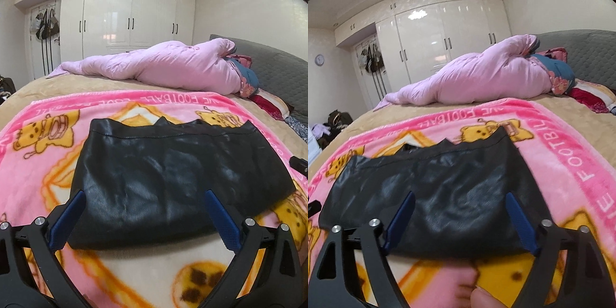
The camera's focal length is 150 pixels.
Query: What depth does the camera see the tan bed at x=102, y=85 at?
Result: 72.7 cm.
Query: What depth does the camera see point x=40, y=155 at?
Result: 26.3 cm.
Query: What depth does the camera see the bunched lilac duvet at x=156, y=64 at?
Result: 67.3 cm.
Query: What depth does the camera see point x=172, y=204 at?
Result: 18.3 cm.
Query: What depth does the camera see point x=228, y=48 at?
Result: 79.3 cm.
Query: What depth does the camera see point x=194, y=74 at?
Result: 67.5 cm.
Query: So how far is the bunched lilac duvet at x=156, y=64 from the tan bed at x=102, y=85?
Result: 32.7 cm.
